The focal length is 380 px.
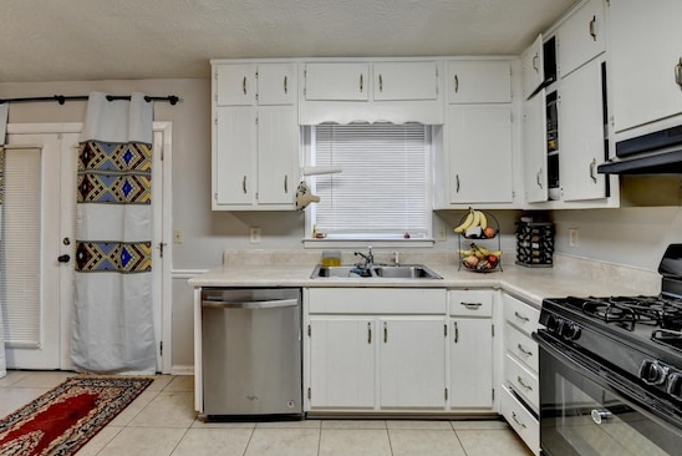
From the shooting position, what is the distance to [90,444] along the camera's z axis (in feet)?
7.07

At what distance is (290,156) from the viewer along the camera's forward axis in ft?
8.59

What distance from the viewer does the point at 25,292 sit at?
3127mm

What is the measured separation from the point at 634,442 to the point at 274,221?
2420mm

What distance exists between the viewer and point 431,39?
2311 mm

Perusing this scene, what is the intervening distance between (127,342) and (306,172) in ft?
6.24

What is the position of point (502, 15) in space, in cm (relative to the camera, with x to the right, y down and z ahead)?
(90, -119, 204)

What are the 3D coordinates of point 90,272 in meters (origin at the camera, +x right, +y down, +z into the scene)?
(-1.90, 0.33, 2.93)

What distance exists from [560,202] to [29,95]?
4041mm

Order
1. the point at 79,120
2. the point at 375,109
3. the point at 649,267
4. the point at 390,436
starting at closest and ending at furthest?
the point at 649,267 → the point at 390,436 → the point at 375,109 → the point at 79,120

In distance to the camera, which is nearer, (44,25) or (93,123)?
(44,25)

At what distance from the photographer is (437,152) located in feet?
9.07

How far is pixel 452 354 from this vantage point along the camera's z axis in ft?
7.36

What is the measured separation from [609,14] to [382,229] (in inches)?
73.2

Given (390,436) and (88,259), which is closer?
(390,436)

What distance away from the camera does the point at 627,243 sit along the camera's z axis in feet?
6.30

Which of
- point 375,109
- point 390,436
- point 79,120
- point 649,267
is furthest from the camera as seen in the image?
point 79,120

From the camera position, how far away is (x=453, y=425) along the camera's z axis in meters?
2.26

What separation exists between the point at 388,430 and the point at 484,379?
0.64m

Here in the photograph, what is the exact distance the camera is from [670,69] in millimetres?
1308

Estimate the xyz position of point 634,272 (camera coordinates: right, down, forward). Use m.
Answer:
(1.48, 0.22, 1.85)

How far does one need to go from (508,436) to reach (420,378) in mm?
568

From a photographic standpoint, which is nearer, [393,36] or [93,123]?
[393,36]
